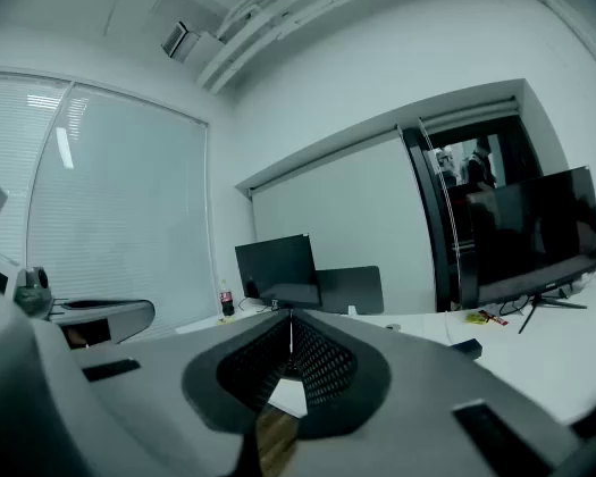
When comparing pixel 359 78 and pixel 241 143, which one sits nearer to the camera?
pixel 359 78

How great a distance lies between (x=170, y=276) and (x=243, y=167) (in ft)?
3.548

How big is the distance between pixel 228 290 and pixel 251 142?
1267 millimetres

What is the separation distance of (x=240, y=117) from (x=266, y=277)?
5.371 ft

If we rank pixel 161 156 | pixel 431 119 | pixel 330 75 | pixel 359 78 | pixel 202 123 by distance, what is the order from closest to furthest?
pixel 431 119 < pixel 359 78 < pixel 330 75 < pixel 161 156 < pixel 202 123

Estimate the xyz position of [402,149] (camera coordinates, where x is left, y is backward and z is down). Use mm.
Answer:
(-625, -864, -520)

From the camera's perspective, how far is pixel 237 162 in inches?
59.19

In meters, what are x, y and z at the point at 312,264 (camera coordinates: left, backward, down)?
(-0.073, -0.847, 0.126)

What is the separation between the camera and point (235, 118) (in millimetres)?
1568

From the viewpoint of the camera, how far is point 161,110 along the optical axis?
102.2 cm

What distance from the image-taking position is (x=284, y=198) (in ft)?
4.524

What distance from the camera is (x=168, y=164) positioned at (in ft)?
3.546

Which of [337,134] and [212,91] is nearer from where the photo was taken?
[337,134]

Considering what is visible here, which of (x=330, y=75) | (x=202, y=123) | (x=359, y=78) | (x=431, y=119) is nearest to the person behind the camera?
(x=431, y=119)

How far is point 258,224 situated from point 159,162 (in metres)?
0.979

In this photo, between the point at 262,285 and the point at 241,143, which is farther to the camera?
the point at 241,143

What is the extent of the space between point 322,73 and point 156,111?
1407 millimetres

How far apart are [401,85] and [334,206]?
0.854m

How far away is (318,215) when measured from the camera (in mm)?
1207

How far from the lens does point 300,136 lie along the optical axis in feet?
3.578

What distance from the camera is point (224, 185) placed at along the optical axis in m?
1.446

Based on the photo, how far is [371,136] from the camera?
0.960 m

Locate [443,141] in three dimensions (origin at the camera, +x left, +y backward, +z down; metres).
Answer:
(-0.911, -0.798, -0.587)
